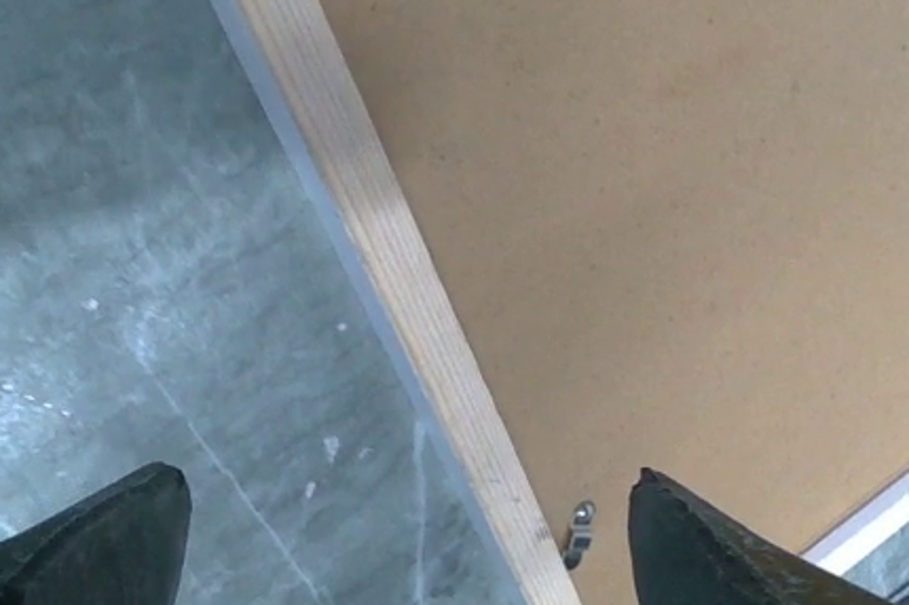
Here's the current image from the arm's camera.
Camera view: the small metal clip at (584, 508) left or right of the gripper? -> Right.
